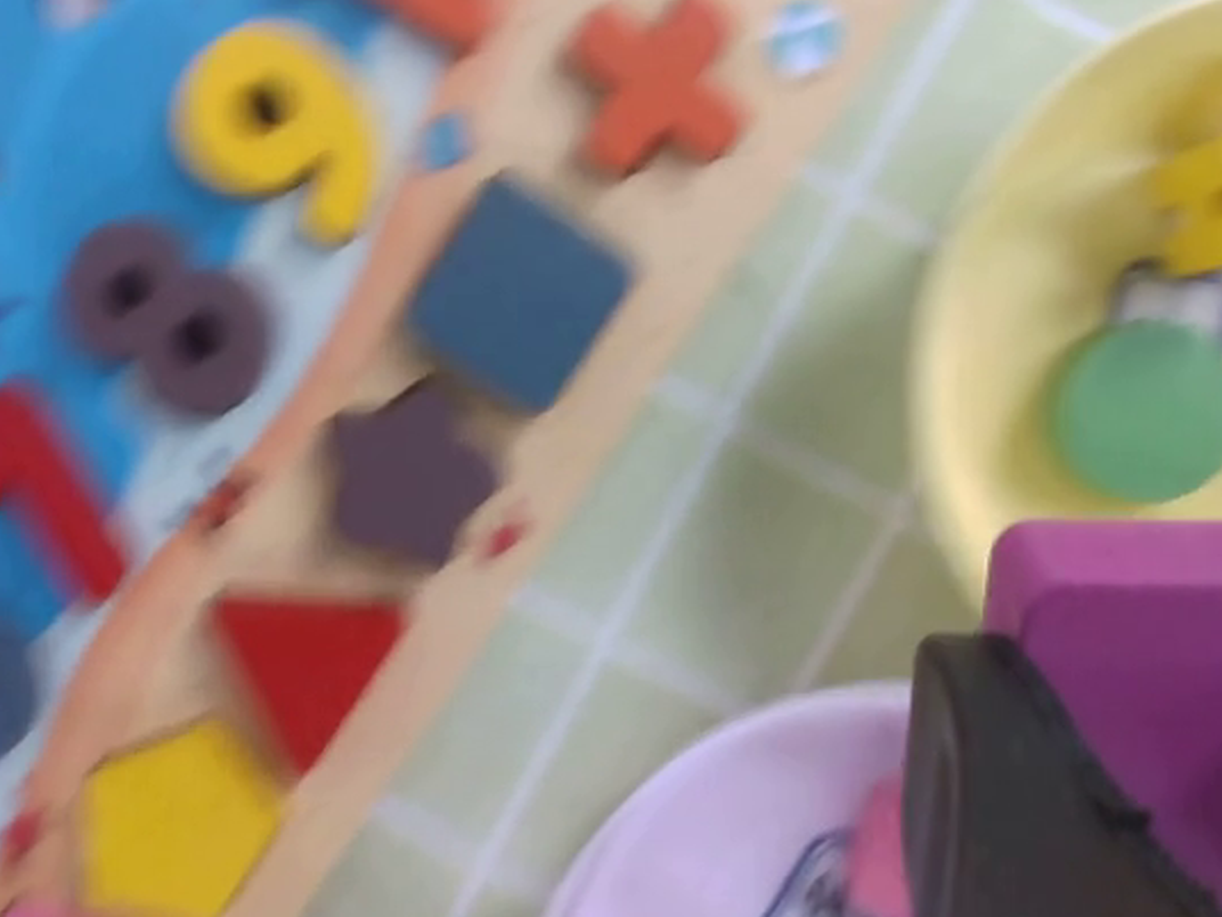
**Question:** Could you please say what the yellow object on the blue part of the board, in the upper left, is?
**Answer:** A number nine

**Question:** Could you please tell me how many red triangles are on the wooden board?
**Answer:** There is one red triangle on the wooden board.

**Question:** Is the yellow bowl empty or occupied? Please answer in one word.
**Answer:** Occupied

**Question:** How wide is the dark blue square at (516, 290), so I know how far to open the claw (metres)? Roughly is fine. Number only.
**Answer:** 0.03

